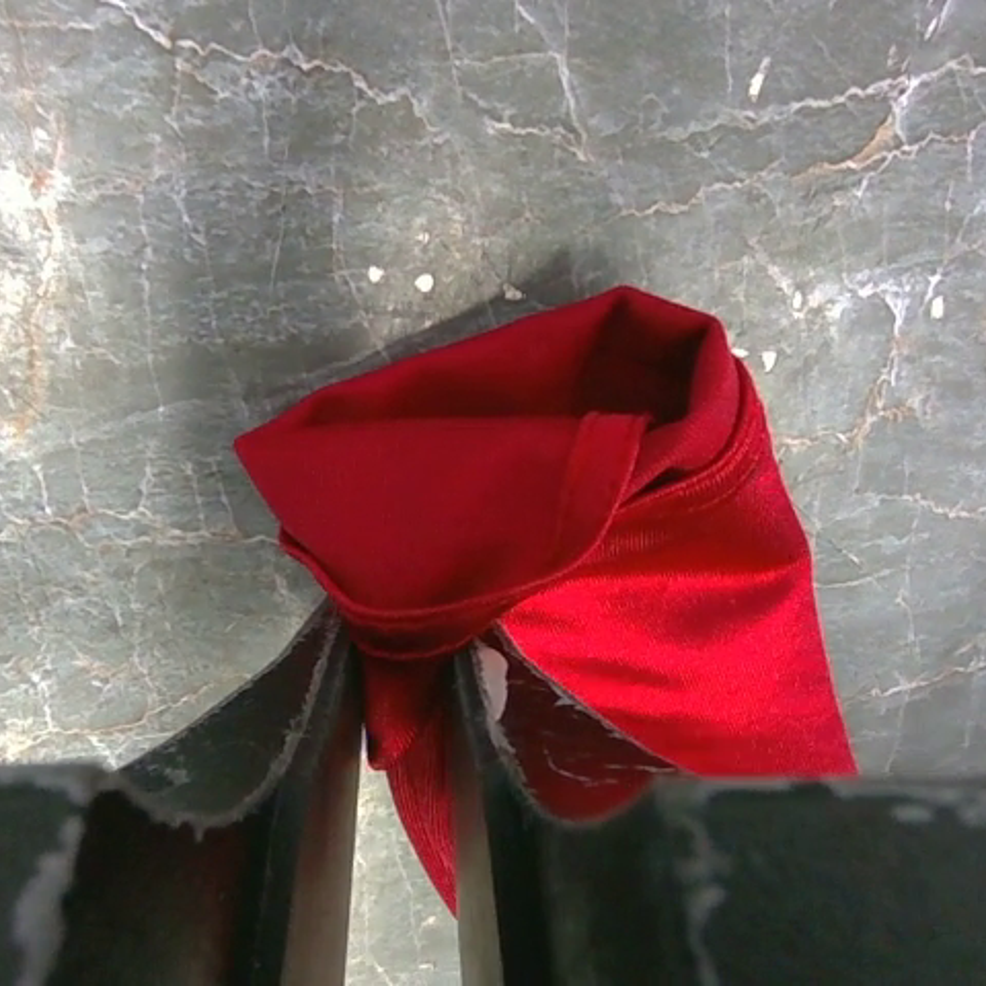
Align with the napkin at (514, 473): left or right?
right
